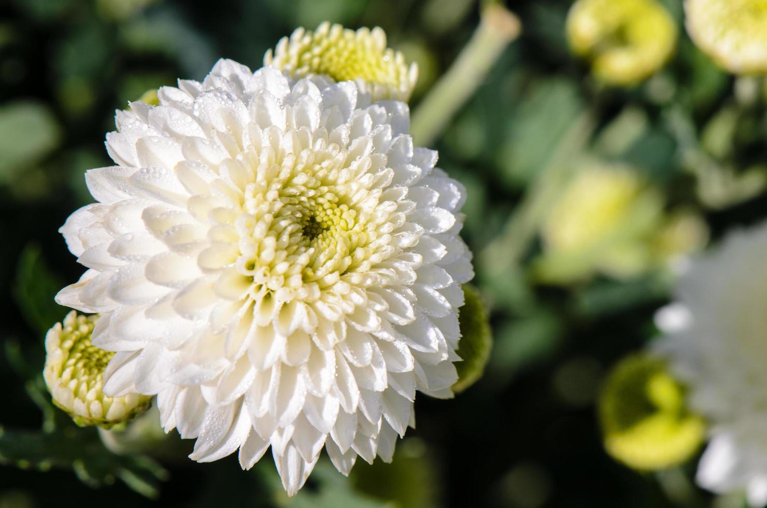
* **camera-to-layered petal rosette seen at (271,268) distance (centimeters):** 13.4
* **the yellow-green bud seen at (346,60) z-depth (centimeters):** 15.3
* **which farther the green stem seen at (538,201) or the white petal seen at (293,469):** green stem
